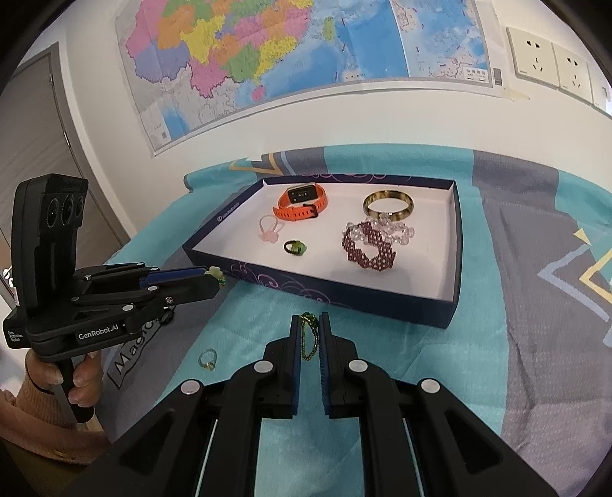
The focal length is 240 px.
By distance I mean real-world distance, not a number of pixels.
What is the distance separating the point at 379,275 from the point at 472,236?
0.377ft

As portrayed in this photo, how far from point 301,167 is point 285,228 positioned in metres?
0.187

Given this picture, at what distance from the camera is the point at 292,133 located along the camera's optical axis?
395 millimetres

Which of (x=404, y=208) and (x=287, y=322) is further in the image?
(x=404, y=208)

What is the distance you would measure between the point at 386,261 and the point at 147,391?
250mm

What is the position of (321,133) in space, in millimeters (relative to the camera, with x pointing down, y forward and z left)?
(-234, 374, -25)

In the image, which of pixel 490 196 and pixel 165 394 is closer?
pixel 165 394

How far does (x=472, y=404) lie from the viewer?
9.7cm

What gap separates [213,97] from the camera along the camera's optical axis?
393 millimetres

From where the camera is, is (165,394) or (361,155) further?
(361,155)

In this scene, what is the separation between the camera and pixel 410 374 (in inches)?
5.05

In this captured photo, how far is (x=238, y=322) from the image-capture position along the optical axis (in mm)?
199

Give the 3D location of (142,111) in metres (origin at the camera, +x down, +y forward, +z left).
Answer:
(-0.488, 0.486, 0.527)

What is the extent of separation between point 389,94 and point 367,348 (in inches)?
13.89

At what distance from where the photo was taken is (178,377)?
0.542ft

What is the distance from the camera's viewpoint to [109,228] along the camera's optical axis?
101.8cm

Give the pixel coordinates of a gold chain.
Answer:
(308,340)

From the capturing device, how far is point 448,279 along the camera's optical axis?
0.558 feet
